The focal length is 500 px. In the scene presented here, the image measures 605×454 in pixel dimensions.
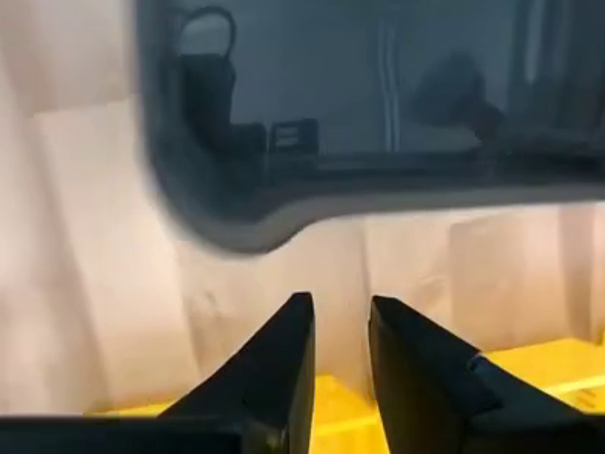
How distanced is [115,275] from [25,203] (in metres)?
0.049

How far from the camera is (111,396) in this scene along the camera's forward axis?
245 millimetres

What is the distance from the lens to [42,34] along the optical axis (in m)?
0.195

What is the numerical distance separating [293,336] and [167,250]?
0.160 meters

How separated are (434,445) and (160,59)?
0.189 metres

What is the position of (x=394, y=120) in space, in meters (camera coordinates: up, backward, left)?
(0.050, -0.234, -0.043)

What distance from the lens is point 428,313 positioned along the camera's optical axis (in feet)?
0.896

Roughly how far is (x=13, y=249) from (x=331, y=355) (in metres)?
0.161

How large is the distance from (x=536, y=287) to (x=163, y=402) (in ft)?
0.710

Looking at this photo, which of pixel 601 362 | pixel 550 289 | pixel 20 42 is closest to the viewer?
pixel 20 42

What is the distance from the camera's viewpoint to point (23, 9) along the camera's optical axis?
19.2 cm

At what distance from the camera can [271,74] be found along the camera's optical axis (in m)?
0.218

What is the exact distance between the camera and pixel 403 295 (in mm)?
266

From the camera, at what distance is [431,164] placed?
242mm

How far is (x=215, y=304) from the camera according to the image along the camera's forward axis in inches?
9.50

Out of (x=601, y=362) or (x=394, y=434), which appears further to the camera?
(x=601, y=362)

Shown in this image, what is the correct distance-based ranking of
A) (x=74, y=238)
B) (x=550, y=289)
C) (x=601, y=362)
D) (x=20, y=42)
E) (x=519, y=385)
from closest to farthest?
(x=519, y=385) < (x=20, y=42) < (x=74, y=238) < (x=601, y=362) < (x=550, y=289)

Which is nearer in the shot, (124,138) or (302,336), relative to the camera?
(302,336)

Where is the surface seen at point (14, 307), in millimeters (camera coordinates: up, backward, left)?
(-36, -223, 131)

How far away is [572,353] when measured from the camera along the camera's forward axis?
0.900 feet

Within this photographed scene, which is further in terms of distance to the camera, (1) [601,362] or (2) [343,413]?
(1) [601,362]

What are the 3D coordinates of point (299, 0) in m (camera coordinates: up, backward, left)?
(0.097, -0.211, 0.001)
